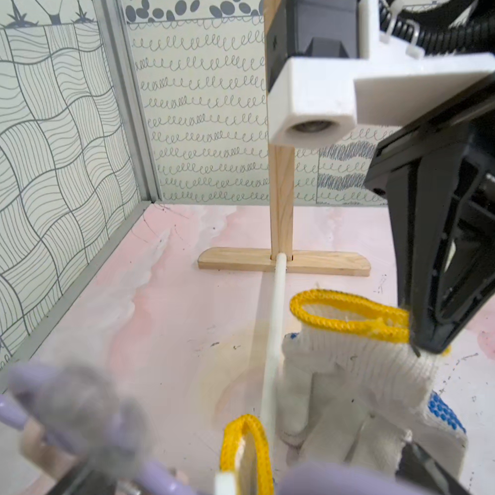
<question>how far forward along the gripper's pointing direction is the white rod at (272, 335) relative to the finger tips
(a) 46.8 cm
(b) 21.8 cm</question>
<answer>b</answer>
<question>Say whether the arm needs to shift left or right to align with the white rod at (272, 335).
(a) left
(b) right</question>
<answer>b</answer>
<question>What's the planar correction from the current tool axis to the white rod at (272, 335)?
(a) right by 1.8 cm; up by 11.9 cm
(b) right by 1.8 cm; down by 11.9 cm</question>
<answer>b</answer>
